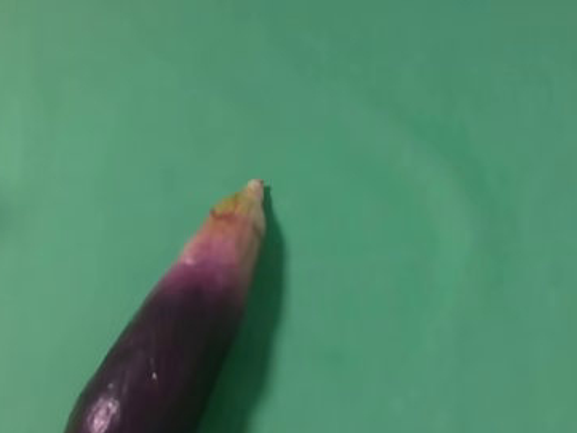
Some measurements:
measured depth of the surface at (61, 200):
49.9 cm.
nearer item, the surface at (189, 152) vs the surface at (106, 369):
The surface at (106, 369).
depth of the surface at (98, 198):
49.7 cm.
